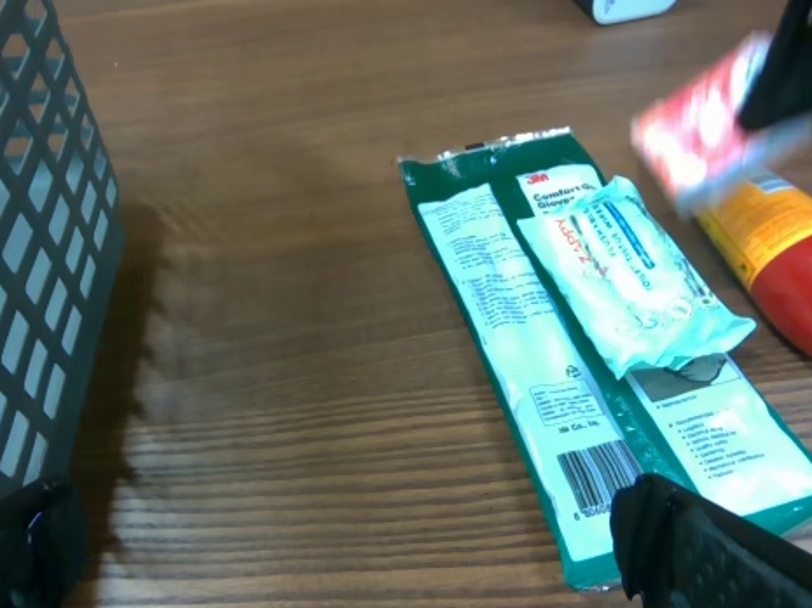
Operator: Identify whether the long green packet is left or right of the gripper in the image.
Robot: Right
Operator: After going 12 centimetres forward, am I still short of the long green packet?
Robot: Yes
